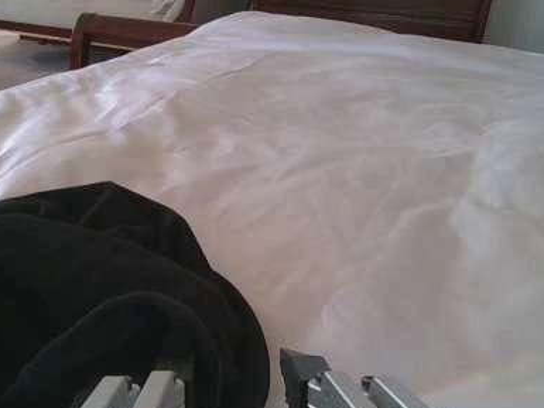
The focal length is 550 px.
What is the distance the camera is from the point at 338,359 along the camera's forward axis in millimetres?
332

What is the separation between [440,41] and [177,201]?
3.110 ft

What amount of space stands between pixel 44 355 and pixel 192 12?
9.317ft

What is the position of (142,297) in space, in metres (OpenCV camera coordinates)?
(-0.056, 0.040, 0.232)

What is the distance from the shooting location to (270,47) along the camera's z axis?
1.09 m

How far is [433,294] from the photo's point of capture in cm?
39.7

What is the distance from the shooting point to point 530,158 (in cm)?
59.4

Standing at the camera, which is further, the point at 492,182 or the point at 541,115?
the point at 541,115

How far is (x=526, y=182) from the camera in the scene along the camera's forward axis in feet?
1.81

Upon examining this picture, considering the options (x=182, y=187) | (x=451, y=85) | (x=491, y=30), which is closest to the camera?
(x=182, y=187)

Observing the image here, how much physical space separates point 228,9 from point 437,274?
116.70 inches

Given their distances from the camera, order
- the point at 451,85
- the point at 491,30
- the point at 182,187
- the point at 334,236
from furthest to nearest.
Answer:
1. the point at 491,30
2. the point at 451,85
3. the point at 182,187
4. the point at 334,236

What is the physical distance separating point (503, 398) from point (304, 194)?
0.25 metres

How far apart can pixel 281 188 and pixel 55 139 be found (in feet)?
0.86

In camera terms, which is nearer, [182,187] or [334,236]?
[334,236]

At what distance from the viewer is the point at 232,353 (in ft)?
0.95

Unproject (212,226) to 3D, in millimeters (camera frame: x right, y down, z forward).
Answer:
(-50, 19, 453)

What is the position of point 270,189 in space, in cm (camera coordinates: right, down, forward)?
(-0.3, -1.3, 52.0)

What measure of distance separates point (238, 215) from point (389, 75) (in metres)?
0.54

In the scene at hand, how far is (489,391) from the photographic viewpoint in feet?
1.05

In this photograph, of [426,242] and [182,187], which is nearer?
[426,242]

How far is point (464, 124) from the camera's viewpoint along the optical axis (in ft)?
2.37

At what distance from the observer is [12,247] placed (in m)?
0.30
